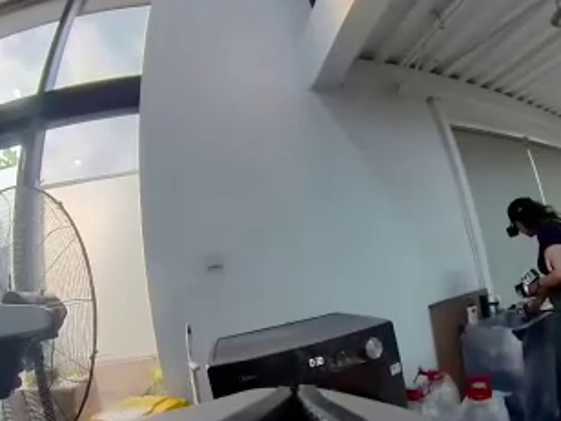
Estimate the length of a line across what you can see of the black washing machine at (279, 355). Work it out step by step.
Real span ≈ 62.3 cm
Opposite edges: (210, 353), (400, 360)
Apparent span = √((400 − 210)² + (360 − 353)²) = 190 px
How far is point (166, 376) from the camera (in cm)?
128.4
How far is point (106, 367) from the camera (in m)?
1.402
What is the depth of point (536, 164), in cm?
288.7
